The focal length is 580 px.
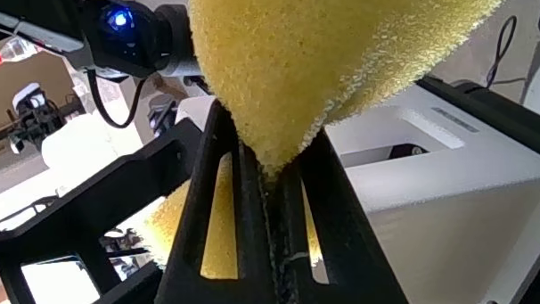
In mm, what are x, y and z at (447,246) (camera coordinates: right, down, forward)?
(112, 60, 378)

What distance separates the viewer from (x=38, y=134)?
2.359m

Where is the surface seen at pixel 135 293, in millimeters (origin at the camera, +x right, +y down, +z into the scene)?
(-64, 67, 268)

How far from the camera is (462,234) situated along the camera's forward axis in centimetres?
38.2

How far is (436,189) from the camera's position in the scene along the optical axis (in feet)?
1.144

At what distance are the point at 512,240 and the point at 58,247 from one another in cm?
31.5

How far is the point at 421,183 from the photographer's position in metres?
0.350

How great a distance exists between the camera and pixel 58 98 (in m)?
2.741

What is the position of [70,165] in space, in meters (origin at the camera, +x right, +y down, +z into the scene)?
(-0.695, 0.046, 1.930)

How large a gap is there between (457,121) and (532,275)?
0.410ft

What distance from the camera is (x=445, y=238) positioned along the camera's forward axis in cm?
36.9

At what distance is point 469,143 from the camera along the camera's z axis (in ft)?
1.387

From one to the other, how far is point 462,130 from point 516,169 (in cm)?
5.4

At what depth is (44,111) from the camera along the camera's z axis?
247.0 centimetres

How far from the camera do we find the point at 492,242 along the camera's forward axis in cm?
41.2
